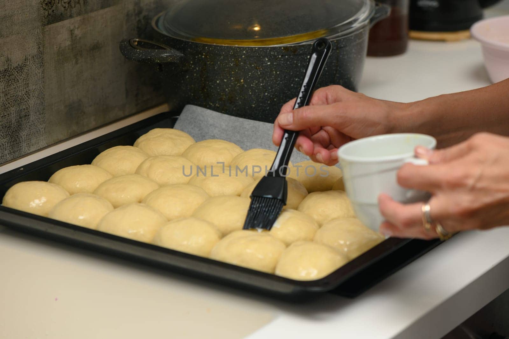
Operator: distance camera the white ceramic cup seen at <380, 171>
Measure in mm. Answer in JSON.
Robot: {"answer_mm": 764}
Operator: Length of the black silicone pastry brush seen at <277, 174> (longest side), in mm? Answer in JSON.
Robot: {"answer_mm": 209}
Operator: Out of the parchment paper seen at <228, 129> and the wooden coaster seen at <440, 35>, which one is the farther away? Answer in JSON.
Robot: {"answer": "wooden coaster"}
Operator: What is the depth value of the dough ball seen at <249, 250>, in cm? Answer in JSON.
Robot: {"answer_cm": 85.8}
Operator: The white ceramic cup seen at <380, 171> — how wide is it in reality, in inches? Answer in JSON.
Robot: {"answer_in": 3.4}
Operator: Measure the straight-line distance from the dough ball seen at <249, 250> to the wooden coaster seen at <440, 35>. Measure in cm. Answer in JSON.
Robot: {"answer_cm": 81.0}
